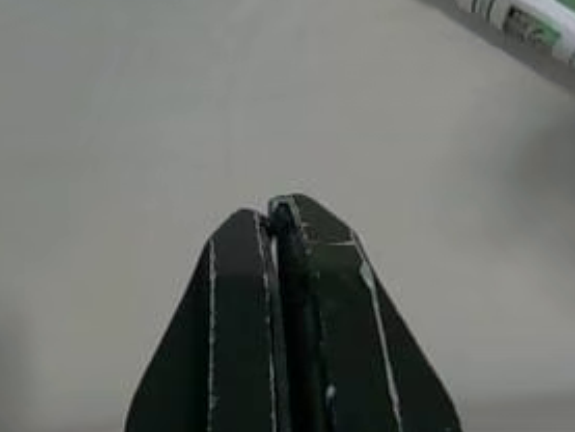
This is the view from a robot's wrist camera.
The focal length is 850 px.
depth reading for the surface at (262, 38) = 386 millimetres.
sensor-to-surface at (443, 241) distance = 350 millimetres.
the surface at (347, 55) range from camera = 377 millimetres.
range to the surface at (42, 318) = 364 millimetres.
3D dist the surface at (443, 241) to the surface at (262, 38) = 123 millimetres.
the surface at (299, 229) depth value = 89 millimetres.
